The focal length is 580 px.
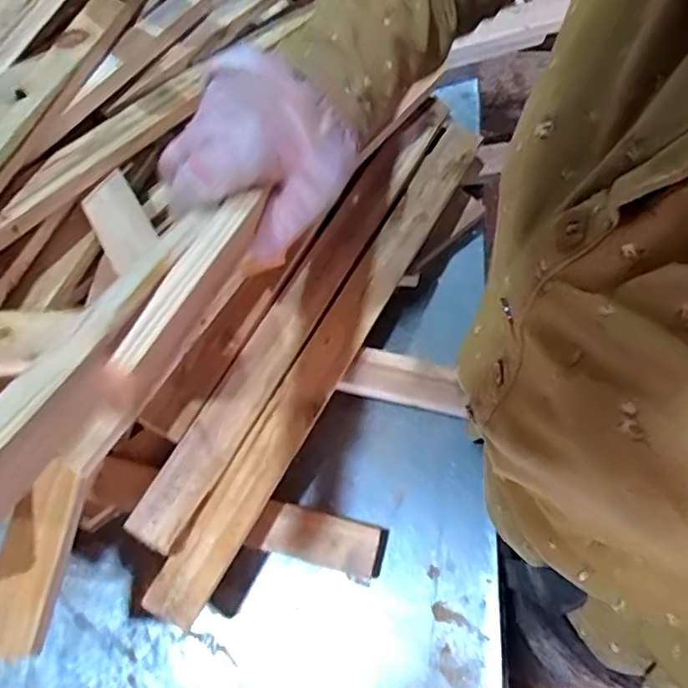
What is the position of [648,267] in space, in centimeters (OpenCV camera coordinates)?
(9.7, -2.4, 18.6)

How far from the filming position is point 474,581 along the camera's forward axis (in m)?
0.483

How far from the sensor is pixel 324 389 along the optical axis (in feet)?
1.597

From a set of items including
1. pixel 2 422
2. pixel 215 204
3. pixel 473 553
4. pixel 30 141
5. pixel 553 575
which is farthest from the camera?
pixel 473 553

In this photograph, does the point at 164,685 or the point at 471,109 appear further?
the point at 471,109

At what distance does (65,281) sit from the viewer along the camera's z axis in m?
0.464

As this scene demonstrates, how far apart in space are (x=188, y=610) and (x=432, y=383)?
0.855 feet

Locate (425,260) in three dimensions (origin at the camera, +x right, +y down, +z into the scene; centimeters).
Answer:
(8.2, -8.4, 58.6)

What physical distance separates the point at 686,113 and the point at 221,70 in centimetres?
23.3

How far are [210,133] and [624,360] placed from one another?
22.8cm

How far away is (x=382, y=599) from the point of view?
1.585 feet

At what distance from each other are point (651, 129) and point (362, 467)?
1.264 feet

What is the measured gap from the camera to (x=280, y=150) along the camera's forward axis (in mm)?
309

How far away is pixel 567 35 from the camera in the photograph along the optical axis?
0.236 meters

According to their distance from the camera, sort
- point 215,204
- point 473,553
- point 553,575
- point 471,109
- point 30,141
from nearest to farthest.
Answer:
point 215,204 → point 553,575 → point 30,141 → point 473,553 → point 471,109

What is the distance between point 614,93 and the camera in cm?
20.8

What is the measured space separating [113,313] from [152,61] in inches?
15.43

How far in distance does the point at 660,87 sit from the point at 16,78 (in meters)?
0.561

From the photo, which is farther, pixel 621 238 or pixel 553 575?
pixel 553 575

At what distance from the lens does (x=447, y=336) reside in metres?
0.579

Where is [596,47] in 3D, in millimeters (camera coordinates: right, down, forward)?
(94, -110, 217)

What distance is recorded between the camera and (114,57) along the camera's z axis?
20.09 inches

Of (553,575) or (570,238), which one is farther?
(553,575)
